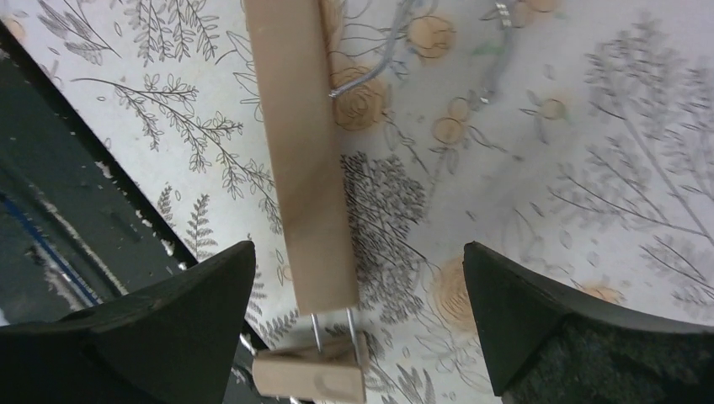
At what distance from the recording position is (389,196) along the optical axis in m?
0.167

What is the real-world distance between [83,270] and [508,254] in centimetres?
22.3

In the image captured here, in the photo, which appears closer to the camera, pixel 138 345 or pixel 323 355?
pixel 138 345

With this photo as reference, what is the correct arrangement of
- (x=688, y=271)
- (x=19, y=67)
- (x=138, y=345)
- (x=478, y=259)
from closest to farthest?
(x=138, y=345) → (x=478, y=259) → (x=688, y=271) → (x=19, y=67)

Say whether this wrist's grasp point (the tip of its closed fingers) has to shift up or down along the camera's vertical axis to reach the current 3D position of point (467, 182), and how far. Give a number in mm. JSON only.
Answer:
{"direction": "up", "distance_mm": 28}

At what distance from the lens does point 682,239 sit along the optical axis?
15.3 centimetres

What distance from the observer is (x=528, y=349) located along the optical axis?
0.091 meters

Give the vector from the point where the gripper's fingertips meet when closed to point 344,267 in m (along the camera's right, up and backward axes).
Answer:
(-0.006, -0.010, -0.014)

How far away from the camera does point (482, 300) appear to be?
0.411ft

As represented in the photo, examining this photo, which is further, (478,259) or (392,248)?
(392,248)

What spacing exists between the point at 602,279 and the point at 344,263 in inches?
4.57

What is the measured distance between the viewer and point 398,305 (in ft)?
0.590

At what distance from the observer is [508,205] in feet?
0.527

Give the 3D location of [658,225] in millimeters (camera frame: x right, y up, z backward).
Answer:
(127, -8, -153)

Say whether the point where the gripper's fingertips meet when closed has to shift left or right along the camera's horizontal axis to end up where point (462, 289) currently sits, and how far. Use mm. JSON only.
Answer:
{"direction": "right", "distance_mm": 49}

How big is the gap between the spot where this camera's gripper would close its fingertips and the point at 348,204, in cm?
2.9

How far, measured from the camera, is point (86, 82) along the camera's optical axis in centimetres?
17.5

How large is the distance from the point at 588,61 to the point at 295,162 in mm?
124

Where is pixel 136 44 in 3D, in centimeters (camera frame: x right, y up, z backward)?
(-10.3, 7.5, -16.6)

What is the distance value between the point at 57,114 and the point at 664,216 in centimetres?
28.6

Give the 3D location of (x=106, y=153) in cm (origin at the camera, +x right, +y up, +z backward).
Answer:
(-12.8, 2.7, -18.3)

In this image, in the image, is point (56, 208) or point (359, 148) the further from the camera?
point (56, 208)

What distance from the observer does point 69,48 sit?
0.171m

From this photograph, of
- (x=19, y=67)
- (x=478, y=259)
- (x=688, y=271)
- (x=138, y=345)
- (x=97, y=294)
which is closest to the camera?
(x=138, y=345)

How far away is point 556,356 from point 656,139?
11.8 cm

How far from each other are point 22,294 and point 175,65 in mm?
162

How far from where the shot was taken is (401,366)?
7.42 inches
